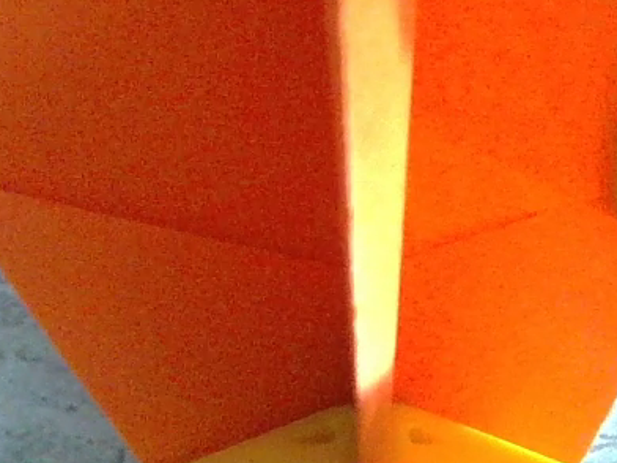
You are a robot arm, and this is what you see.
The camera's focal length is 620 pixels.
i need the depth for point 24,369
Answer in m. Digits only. 0.084
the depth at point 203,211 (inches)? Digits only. 3.0
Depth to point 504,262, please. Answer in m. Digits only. 0.079
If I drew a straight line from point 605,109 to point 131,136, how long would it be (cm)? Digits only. 5.8
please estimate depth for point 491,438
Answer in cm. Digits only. 7.8
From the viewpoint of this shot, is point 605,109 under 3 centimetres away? no
